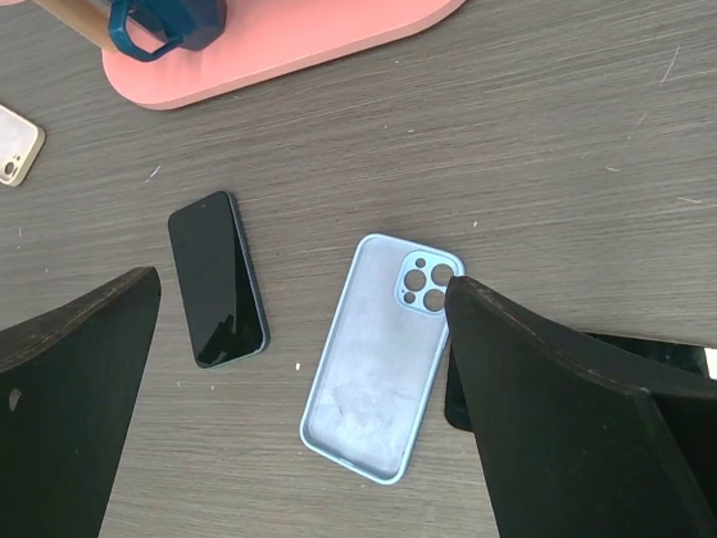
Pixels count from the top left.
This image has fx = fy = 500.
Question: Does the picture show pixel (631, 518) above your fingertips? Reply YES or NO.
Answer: NO

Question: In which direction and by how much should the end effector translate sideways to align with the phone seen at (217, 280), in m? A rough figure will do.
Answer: left by 0.08

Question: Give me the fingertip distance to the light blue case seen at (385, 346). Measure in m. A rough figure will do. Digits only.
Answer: 0.23

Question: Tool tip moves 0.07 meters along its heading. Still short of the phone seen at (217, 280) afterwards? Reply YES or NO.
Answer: YES

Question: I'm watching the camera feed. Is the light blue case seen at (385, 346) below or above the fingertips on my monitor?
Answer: below

